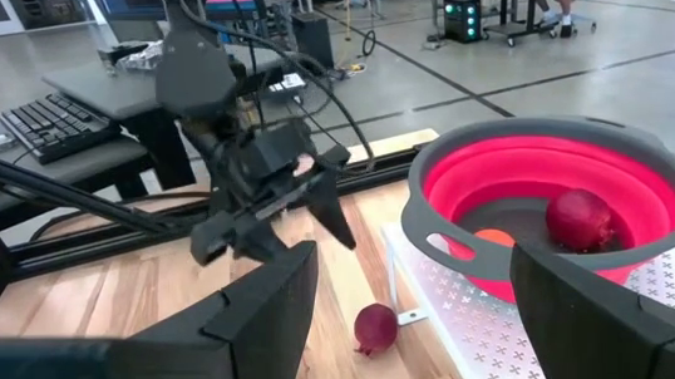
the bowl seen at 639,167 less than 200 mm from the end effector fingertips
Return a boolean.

False

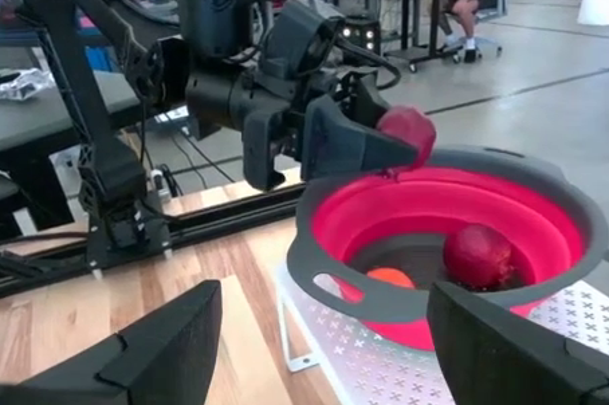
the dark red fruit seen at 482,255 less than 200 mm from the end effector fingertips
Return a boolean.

False

